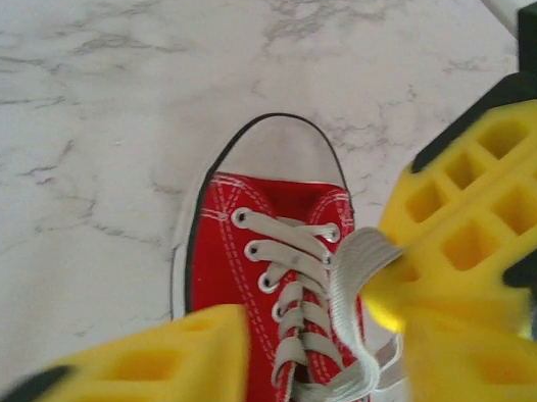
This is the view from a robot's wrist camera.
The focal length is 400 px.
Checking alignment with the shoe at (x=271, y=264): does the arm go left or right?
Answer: left
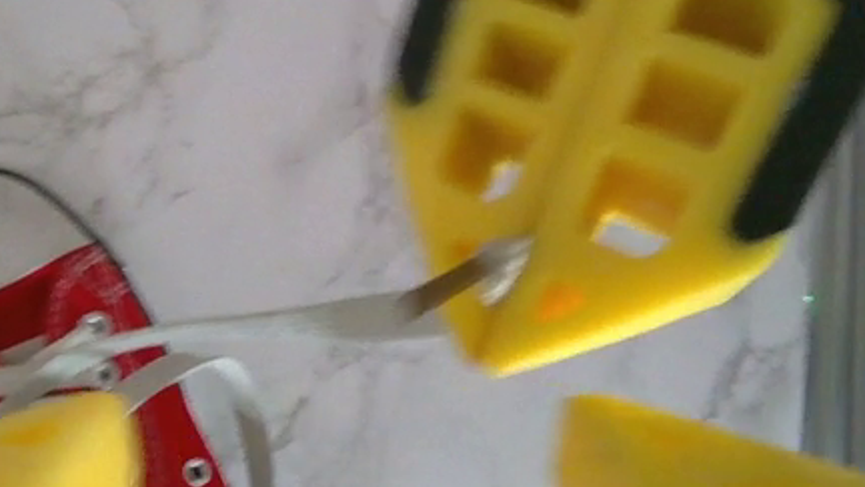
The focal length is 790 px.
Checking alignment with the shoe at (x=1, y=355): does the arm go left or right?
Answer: left
